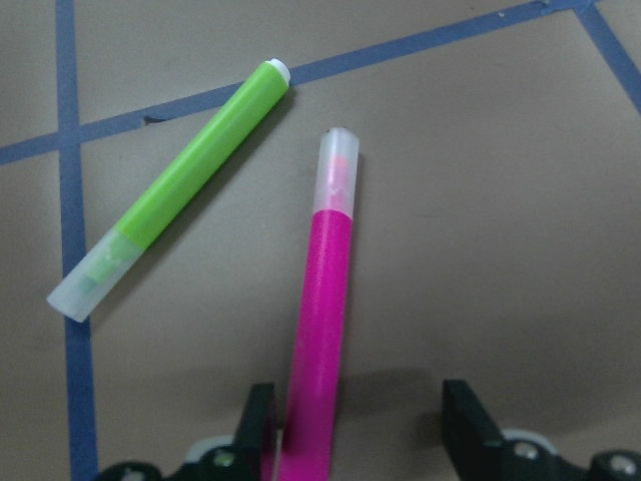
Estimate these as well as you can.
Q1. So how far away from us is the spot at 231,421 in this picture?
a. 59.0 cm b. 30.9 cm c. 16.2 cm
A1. c

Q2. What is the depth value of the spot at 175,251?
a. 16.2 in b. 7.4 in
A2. b

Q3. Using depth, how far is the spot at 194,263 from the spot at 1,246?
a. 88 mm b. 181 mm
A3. a

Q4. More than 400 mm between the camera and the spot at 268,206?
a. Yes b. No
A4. b

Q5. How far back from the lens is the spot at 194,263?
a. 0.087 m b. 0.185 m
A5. b

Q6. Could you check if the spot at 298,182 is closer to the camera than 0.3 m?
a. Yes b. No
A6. a

